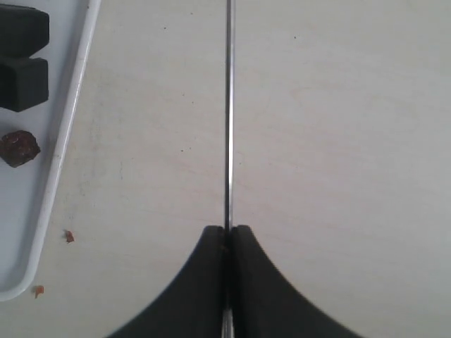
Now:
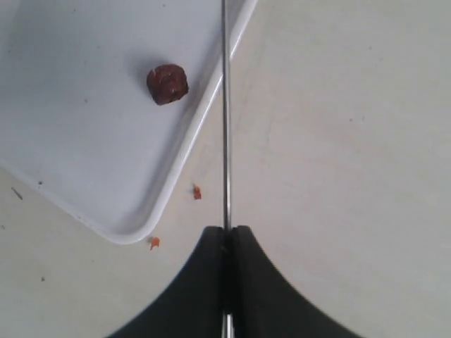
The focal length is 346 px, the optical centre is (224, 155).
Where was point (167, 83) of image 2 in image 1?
[16, 149]
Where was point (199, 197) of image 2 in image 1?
[72, 240]
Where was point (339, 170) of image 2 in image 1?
[181, 190]
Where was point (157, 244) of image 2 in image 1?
[41, 291]
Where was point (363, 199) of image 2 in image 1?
[203, 209]
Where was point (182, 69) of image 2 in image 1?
[29, 133]
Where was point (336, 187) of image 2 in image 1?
[182, 205]
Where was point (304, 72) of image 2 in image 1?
[138, 119]
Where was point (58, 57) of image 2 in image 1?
out of view
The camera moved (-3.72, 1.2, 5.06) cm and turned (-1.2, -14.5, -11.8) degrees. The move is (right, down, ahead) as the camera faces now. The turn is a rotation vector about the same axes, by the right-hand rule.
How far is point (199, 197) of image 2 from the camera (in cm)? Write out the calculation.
Same point in image 1: (72, 240)
Lens distortion: small
Corrected for the turn = (72, 240) rotated by (1.2, 14.5, 11.8) degrees = (156, 205)
Parallax in x = 156 - 199 = -43 px
Pixels from centre = 156 - 224 = -68 px
Depth = (focal length × move right - pixels from centre × move ahead) / parallax = (346 × (-3.72) - (-68) × 5.06) / (-43) = (-1287.12 - (-344.08)) / (-43) = -943.04 / (-43) = 21.9 cm
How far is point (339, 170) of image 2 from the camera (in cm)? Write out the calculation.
Same point in image 1: (181, 190)
Lens distortion: small
Corrected for the turn = (181, 190) rotated by (1.2, 14.5, 11.8) degrees = (263, 182)
Parallax in x = 263 - 339 = -76 px
Pixels from centre = 263 - 224 = 39 px
Depth = (focal length × move right - pixels from centre × move ahead) / parallax = (346 × (-3.72) - 39 × 5.06) / (-76) = (-1287.12 - 197.34) / (-76) = -1484.46 / (-76) = 19.5 cm
